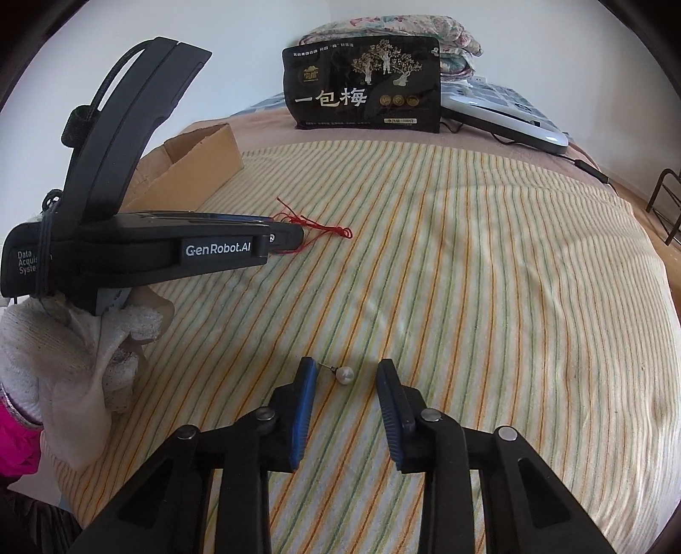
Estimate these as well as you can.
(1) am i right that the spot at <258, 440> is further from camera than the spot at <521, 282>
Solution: Nope.
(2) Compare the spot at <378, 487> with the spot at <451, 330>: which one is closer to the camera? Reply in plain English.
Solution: The spot at <378, 487> is nearer the lens.
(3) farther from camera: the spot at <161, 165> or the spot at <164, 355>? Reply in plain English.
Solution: The spot at <161, 165> is the farther one.
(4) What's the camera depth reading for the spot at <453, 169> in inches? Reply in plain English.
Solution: I'd estimate 8.7 inches.
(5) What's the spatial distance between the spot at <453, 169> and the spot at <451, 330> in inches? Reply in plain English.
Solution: Close to 7.0 inches.
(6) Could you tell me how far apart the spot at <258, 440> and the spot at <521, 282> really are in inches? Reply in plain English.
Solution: I'd say 6.5 inches.
